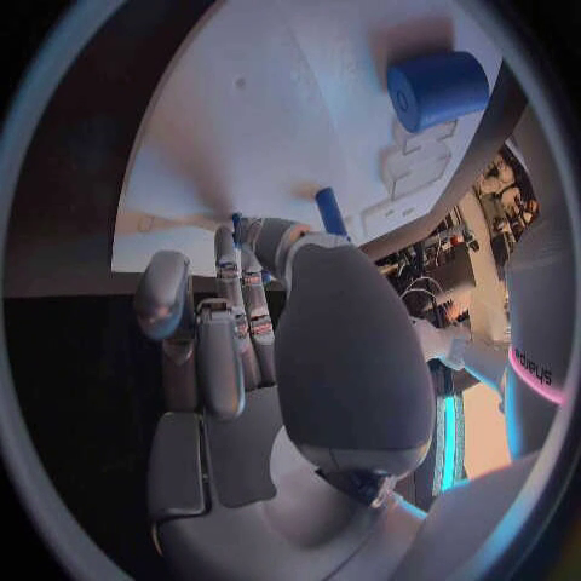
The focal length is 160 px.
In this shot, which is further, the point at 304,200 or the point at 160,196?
the point at 304,200

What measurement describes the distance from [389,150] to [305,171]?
0.079m

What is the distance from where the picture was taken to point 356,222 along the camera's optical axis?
21.6 cm

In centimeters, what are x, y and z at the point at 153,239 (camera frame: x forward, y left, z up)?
(11.3, 11.9, 3.6)

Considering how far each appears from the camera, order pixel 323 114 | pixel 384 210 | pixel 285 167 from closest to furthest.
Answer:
pixel 323 114
pixel 285 167
pixel 384 210

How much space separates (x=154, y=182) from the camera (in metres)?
0.067

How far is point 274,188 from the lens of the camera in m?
0.114

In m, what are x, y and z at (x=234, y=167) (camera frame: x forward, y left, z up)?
(0.086, 0.032, 0.059)

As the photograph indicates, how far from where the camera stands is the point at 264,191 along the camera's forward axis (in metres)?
0.113

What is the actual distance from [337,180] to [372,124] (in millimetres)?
52

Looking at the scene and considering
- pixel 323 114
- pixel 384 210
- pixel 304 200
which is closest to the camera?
pixel 323 114

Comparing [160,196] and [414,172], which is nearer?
[160,196]

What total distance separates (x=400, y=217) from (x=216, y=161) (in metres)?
0.291

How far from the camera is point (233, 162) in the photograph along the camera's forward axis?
82mm

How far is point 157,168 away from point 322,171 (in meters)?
0.113

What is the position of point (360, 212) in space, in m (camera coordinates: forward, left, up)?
(0.193, -0.096, 0.081)

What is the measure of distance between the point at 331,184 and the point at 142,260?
199 millimetres

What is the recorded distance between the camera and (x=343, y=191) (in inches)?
5.78

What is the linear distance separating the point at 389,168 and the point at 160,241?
0.215 metres

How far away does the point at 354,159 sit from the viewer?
110mm

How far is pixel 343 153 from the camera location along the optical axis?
0.336ft

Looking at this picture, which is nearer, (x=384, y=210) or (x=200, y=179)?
(x=200, y=179)

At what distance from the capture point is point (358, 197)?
16.4 centimetres
